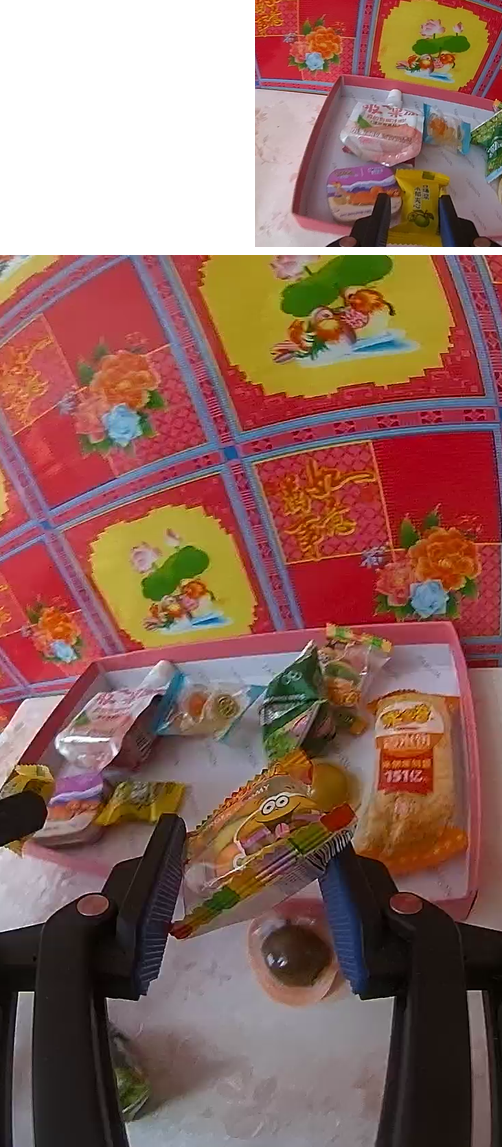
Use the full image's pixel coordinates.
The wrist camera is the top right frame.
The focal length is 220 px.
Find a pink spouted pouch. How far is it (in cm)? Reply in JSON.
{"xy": [381, 133], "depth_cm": 18.7}
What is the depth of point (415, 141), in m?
0.187
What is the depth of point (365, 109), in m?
0.206
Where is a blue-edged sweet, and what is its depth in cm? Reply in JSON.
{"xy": [444, 130], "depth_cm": 22.0}
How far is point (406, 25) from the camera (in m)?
0.196
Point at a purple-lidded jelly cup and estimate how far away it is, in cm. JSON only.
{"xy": [360, 191], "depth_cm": 16.6}
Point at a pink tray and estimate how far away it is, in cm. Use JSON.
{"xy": [312, 157], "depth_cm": 17.3}
